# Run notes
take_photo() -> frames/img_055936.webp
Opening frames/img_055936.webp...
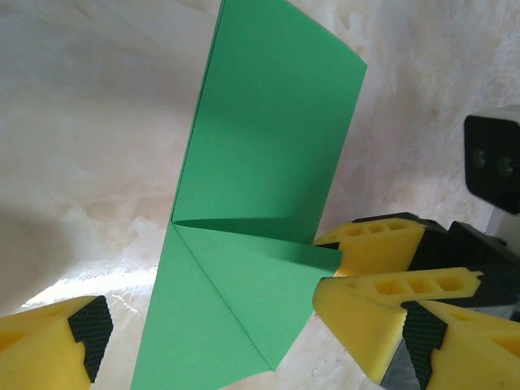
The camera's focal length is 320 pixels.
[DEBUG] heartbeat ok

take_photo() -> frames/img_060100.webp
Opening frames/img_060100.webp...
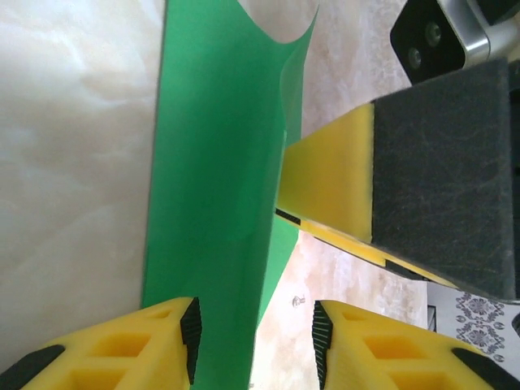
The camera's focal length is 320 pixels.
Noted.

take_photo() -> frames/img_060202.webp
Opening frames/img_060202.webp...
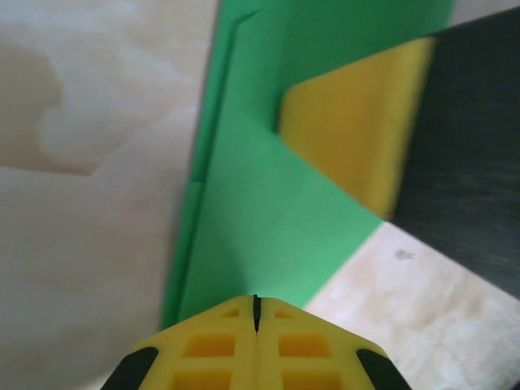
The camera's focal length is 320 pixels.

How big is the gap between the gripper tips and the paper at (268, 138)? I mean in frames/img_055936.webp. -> 8.1 cm
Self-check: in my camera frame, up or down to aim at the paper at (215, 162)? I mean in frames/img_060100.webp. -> up
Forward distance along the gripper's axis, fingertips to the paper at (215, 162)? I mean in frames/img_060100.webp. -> 4.6 cm
